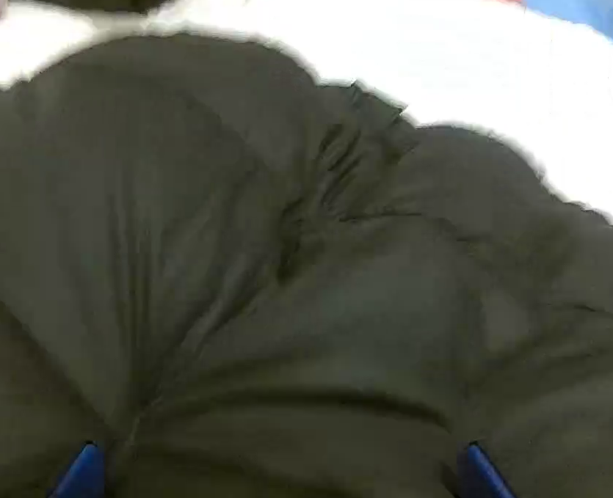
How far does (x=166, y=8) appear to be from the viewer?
78.0 centimetres

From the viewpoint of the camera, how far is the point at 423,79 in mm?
641

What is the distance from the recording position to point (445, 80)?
2.108 feet

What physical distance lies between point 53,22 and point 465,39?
70.8 cm

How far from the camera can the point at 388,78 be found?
641 mm

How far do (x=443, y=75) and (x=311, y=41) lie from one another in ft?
0.747

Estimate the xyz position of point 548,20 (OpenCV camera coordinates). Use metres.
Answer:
(0.544, -0.538, 0.834)

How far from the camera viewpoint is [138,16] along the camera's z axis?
746 millimetres

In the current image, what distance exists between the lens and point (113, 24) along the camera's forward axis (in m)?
0.699

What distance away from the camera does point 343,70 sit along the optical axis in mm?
667

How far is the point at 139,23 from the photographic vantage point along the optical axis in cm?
74.1

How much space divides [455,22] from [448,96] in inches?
12.56

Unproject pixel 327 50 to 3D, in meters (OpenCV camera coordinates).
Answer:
(0.037, -0.330, 0.704)
